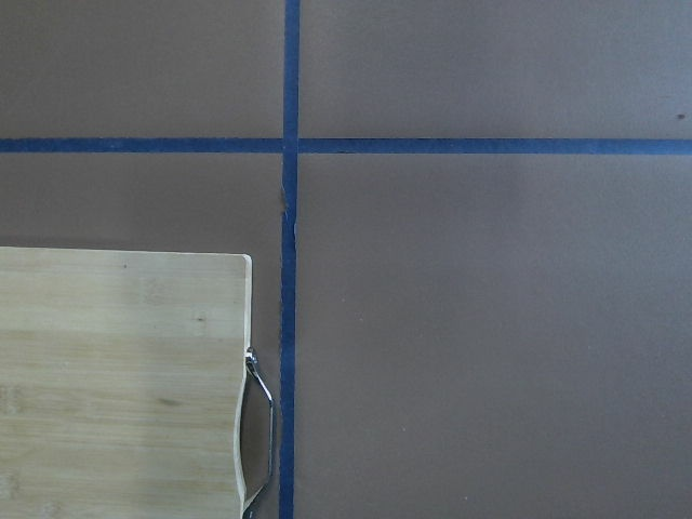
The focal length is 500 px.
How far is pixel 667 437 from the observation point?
33.8 centimetres

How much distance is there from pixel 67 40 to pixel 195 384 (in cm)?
25.6

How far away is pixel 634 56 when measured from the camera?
0.34 m

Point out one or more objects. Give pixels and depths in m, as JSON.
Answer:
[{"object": "metal handle", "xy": [271, 435], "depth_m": 0.343}]

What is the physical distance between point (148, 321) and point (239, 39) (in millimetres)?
203

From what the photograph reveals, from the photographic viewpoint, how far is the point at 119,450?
0.33 metres

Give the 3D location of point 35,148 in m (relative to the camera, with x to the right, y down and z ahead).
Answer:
(-0.219, -0.077, 0.349)

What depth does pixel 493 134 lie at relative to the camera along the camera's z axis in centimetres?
34.1

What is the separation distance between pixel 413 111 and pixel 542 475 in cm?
26.3

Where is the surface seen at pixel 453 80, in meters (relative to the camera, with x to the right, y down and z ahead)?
(0.073, -0.121, 0.342)

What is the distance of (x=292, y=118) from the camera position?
34.5 centimetres

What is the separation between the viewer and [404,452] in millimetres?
342

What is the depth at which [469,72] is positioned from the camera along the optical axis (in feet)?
1.12

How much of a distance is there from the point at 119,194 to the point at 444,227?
0.743 ft

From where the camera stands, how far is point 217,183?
0.35m
